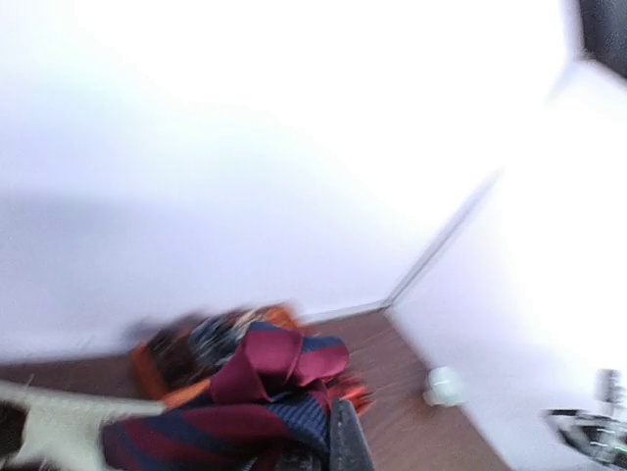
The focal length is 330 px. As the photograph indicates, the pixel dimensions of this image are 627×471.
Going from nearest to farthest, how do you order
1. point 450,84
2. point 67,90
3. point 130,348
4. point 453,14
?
point 67,90
point 453,14
point 130,348
point 450,84

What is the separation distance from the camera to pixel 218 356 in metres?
0.48

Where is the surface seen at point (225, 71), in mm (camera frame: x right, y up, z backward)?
(-102, 182, -304)

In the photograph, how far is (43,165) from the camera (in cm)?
24.2

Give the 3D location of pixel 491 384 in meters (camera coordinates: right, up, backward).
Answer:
(0.469, -0.387, -0.781)

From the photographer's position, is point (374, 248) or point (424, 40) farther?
point (374, 248)

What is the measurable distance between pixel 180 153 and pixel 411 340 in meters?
0.80

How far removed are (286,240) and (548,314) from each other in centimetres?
67.2

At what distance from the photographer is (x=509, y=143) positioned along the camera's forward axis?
2.484ft

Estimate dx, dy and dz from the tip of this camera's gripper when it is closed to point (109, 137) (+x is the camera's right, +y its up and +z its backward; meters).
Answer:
(-0.217, 0.160, -0.181)

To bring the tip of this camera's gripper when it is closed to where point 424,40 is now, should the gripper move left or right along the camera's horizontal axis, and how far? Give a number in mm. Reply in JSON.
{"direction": "right", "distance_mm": 147}

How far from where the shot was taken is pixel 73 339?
403 mm

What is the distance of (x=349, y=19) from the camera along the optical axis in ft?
1.08

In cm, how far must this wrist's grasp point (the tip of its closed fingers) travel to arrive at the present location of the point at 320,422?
1.6

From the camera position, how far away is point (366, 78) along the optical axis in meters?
0.41

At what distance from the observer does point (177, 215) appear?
0.39 meters

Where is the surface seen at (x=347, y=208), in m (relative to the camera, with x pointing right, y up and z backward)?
(0.043, 0.064, -0.581)

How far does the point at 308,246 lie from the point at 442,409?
1.775 ft

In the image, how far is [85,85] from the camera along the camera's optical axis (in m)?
0.23

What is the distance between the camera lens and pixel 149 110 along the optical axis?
0.929 feet

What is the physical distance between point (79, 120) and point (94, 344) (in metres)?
0.36

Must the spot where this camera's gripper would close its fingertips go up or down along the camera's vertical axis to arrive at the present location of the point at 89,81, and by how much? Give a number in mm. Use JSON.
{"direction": "up", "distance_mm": 202}

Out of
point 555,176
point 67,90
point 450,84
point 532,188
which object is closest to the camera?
point 67,90

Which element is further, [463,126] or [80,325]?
[463,126]

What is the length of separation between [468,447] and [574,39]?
1.09 metres

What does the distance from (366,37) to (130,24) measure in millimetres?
277

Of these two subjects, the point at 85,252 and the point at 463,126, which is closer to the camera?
the point at 85,252
